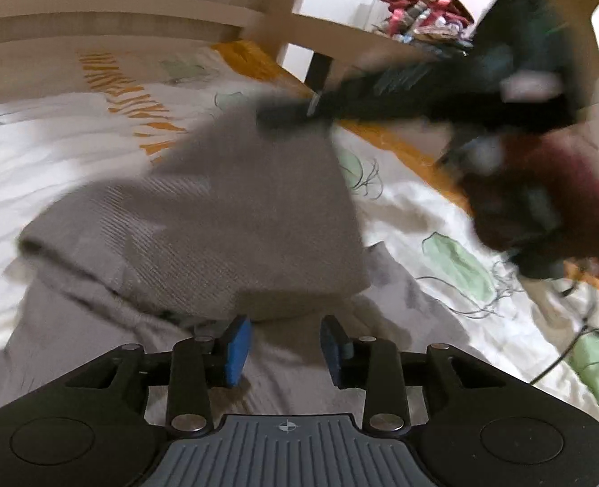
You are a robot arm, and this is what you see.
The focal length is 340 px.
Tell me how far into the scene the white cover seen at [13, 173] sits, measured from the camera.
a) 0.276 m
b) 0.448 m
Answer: a) 0.276 m
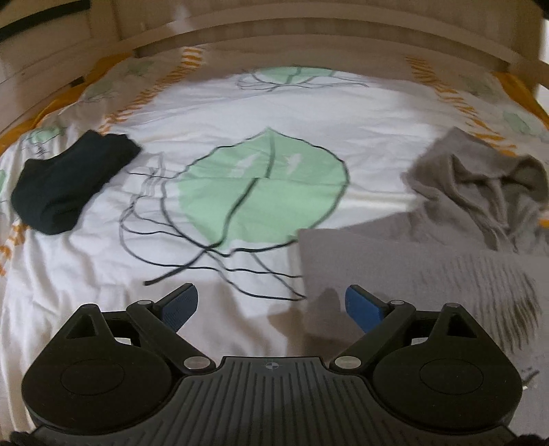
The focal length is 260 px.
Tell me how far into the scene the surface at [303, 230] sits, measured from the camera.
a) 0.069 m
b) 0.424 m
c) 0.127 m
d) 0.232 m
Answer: d) 0.232 m
